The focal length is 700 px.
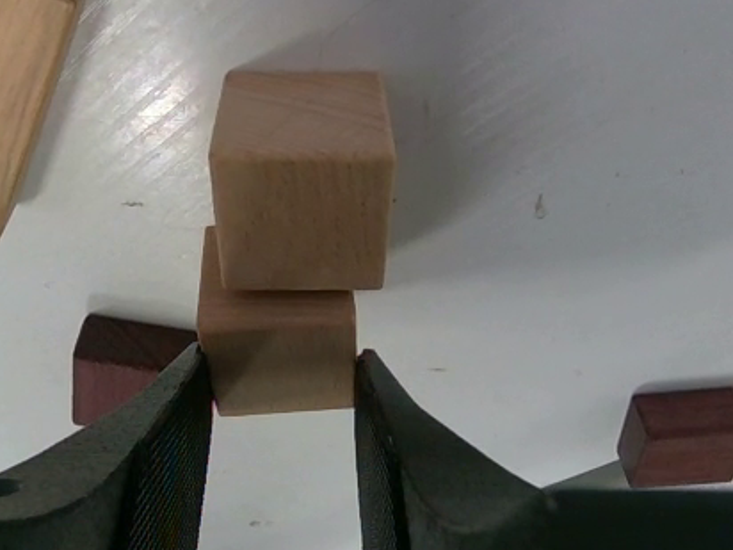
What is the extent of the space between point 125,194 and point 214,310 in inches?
1.43

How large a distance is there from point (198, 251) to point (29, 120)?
51 millimetres

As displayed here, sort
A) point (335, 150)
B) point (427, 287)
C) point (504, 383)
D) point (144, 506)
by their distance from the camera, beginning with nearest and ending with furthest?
point (144, 506), point (335, 150), point (427, 287), point (504, 383)

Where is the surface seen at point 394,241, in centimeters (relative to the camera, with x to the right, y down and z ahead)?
(0.6, -0.8, 16.1)

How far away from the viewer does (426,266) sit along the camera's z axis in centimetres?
16.7

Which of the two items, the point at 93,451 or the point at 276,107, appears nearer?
the point at 93,451

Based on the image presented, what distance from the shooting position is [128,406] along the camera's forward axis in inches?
4.06

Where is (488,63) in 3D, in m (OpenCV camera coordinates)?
(0.023, -0.039, 0.132)

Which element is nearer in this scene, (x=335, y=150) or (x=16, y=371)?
(x=335, y=150)

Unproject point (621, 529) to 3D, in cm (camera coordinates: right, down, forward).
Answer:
(1.2, 1.2, 3.4)

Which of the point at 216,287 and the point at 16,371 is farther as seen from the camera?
the point at 16,371

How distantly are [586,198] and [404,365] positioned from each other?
0.220ft

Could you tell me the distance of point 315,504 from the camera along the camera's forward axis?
24.5 centimetres

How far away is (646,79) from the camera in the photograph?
0.14 metres

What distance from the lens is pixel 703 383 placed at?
20.3 centimetres

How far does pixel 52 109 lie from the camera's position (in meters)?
0.13

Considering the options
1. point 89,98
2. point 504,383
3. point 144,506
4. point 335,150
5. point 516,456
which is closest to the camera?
point 144,506

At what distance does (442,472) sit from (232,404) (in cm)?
7.4

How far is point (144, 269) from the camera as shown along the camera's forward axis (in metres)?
0.16

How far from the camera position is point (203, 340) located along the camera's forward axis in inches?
5.25

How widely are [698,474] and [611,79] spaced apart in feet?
0.43

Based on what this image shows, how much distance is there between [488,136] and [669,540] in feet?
0.38

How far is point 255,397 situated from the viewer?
0.14m
